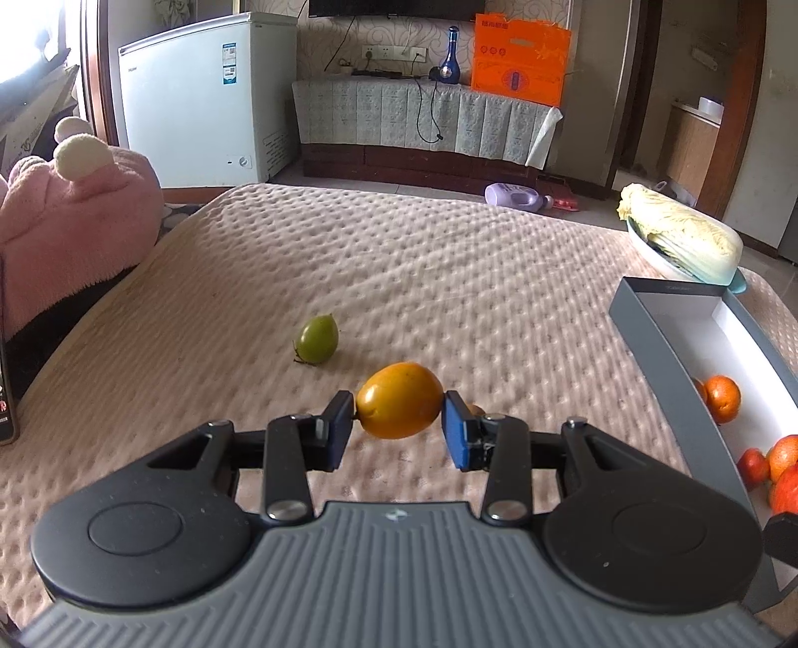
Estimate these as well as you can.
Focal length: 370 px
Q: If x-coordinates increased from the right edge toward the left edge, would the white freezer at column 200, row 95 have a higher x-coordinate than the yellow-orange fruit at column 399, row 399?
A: yes
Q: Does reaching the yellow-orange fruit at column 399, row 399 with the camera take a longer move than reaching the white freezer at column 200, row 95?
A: no
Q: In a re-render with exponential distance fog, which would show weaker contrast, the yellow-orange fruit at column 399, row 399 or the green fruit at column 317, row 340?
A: the green fruit
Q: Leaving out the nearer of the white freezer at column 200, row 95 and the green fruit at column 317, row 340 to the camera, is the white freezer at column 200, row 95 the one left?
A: yes
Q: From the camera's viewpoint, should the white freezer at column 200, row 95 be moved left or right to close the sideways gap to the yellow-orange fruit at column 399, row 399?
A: right
